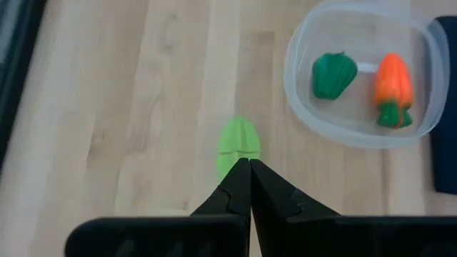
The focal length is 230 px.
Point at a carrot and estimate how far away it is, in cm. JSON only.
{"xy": [393, 83], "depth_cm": 26.6}
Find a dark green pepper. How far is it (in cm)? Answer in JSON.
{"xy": [333, 67], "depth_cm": 26.7}
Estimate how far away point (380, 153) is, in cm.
28.5
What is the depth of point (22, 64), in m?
0.325
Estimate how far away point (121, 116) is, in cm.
31.1
